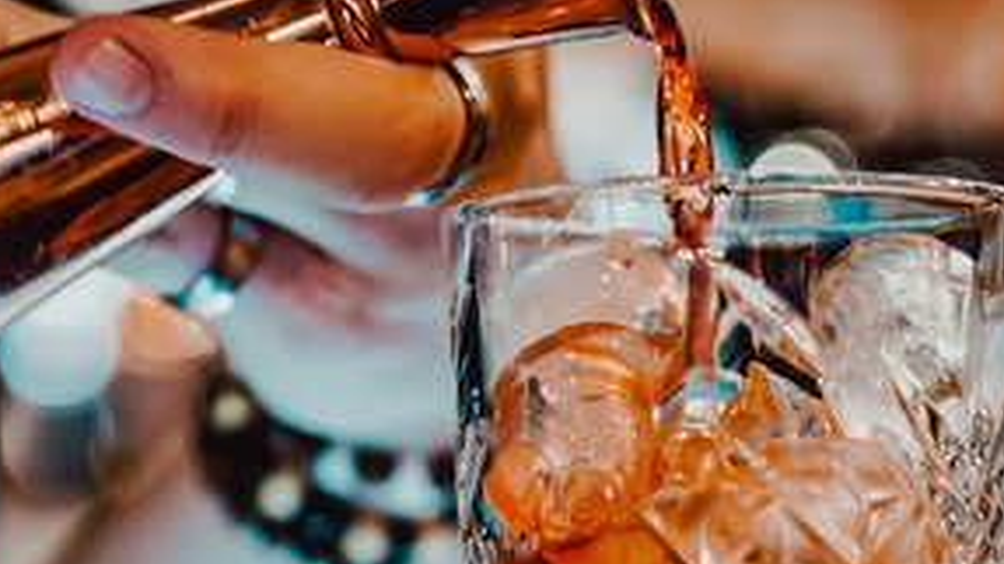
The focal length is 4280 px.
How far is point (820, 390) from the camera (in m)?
0.597
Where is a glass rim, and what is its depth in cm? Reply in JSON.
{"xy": [739, 183], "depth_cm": 59.7}
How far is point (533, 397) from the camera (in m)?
0.597
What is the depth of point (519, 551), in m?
0.601
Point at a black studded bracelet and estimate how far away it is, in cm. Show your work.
Position in the image: (320, 485)
Edges: (194, 429), (446, 534)
Size in the image = sqrt((446 - 194)**2 + (534 - 429)**2) = 273 px
Actual size ~ 5.2 cm
Distance from the camera = focal length * actual size / size in the image = 4280 * 5.2 / 273 = 81.5 cm
